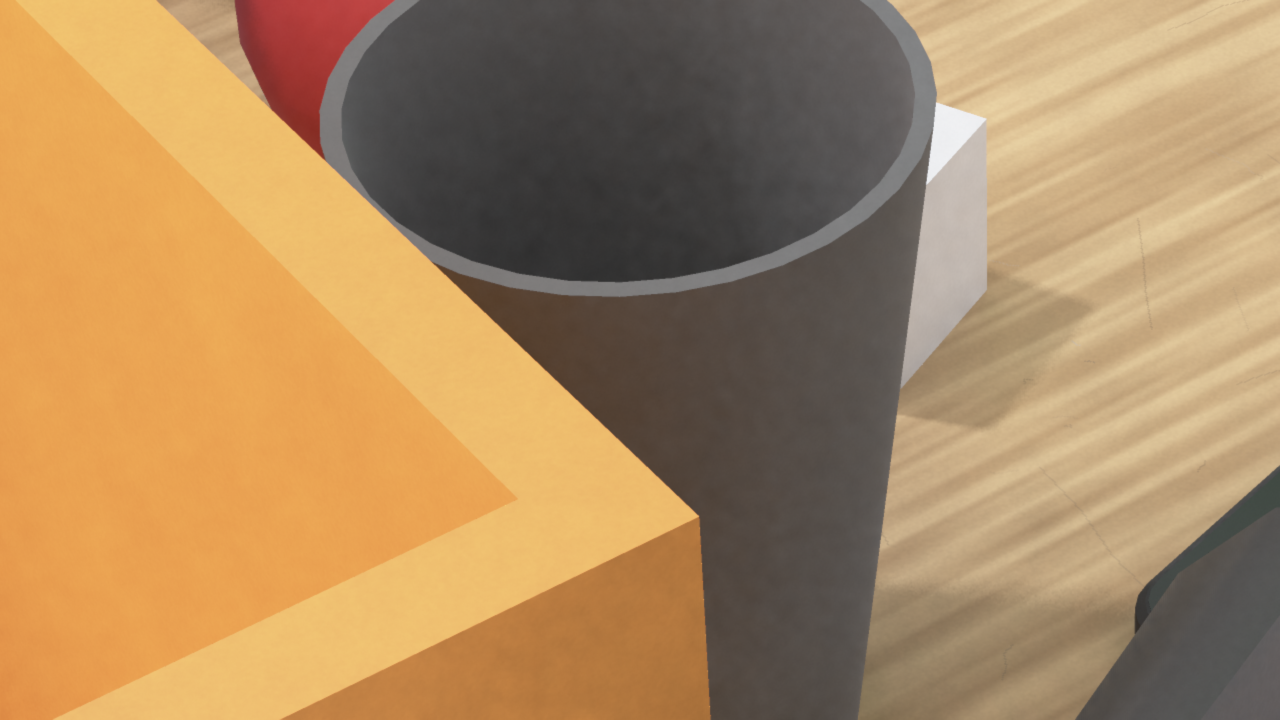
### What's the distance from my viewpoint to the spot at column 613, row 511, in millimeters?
486

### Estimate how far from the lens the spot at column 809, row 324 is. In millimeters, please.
616

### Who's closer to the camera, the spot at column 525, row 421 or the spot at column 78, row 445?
spot at column 525, row 421

